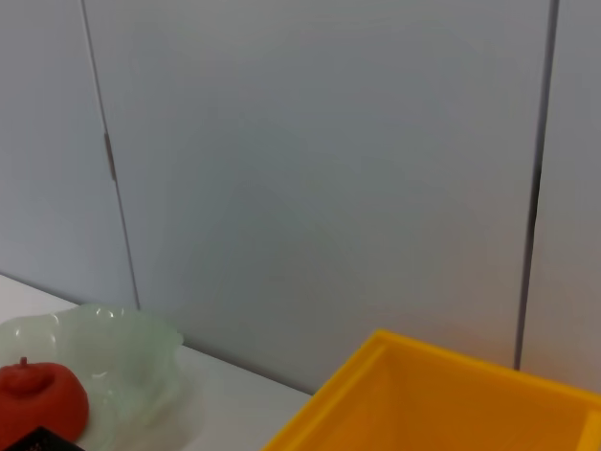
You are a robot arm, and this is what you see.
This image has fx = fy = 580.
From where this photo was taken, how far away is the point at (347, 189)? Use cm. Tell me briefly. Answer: It's roughly 43.9 centimetres from the lens.
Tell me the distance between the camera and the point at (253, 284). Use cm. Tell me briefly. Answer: Estimated at 53.2 centimetres.
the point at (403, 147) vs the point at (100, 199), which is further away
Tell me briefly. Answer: The more distant is the point at (100, 199).
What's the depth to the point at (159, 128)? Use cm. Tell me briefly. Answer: Roughly 53.1 centimetres.
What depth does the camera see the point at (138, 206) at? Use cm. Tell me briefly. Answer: I'd estimate 58.6 centimetres.
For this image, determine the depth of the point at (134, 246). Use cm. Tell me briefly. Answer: Looks like 61.4 centimetres.
